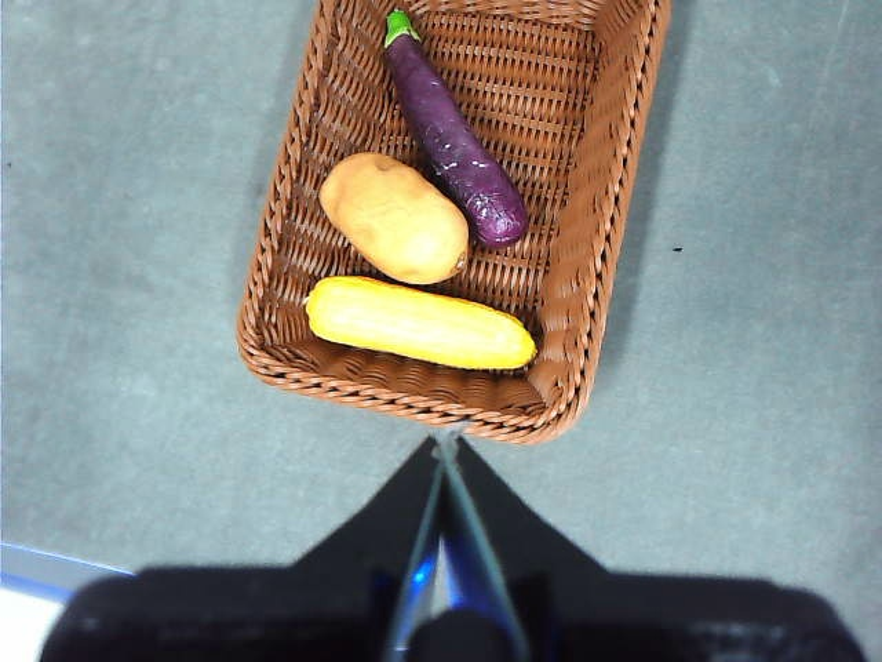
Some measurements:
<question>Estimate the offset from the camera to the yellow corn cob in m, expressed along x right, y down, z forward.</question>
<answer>(-0.017, -0.002, 0.339)</answer>
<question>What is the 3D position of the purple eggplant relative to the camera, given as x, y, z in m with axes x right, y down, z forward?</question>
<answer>(0.001, -0.109, 0.348)</answer>
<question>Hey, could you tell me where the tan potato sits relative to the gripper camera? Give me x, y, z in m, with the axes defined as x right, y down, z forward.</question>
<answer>(-0.029, -0.059, 0.325)</answer>
